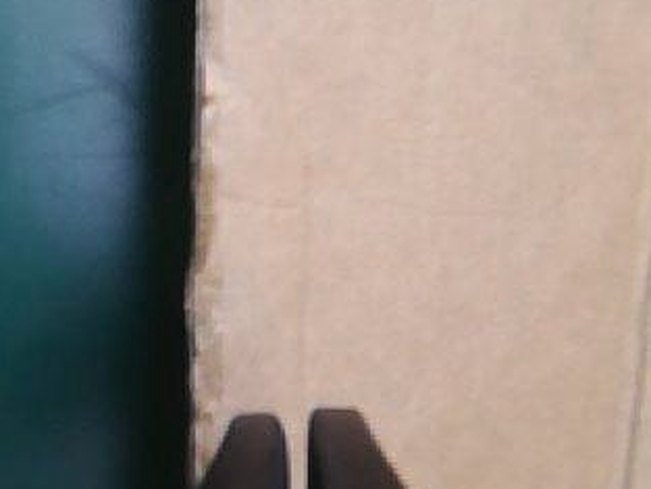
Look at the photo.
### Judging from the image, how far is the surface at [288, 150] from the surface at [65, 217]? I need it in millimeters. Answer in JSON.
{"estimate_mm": 39}

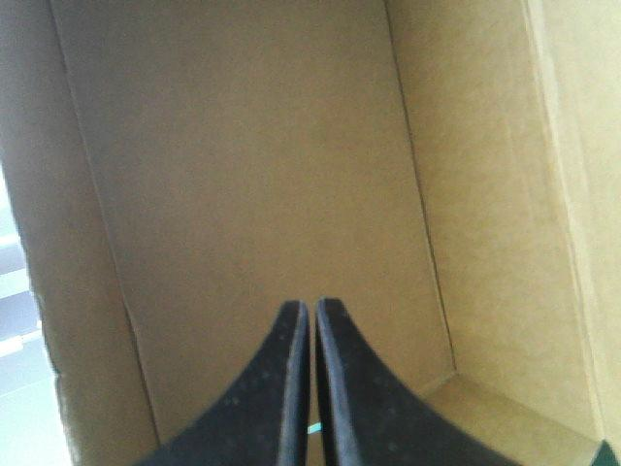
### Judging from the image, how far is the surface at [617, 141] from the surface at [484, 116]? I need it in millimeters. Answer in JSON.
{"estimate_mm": 66}

